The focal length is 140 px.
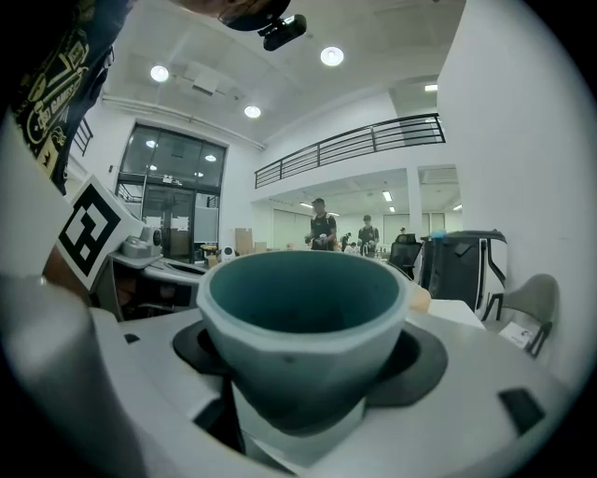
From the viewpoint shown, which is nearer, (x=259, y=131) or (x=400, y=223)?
(x=259, y=131)

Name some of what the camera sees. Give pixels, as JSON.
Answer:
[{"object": "cup", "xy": [303, 308]}]

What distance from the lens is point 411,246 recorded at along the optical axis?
5.849ft

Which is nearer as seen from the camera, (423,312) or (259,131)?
(423,312)

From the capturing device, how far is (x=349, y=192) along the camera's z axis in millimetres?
4217

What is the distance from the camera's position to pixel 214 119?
3648 mm

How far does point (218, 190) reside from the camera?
15.950ft

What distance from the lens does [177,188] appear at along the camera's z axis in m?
3.705

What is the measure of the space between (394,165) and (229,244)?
18.521ft

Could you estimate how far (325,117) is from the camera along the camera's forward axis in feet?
11.707

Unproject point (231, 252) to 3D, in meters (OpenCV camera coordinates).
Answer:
(-1.606, 0.361, 3.019)

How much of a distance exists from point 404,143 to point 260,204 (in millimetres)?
5565

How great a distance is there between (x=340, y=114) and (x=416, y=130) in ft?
7.213

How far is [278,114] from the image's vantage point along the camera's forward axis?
3.829 m

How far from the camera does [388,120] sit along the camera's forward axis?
237.2 centimetres

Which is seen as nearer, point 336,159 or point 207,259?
point 336,159

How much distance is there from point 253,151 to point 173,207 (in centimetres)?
392.2

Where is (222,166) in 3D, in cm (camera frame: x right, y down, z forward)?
(-317.5, -280.0, 485.7)
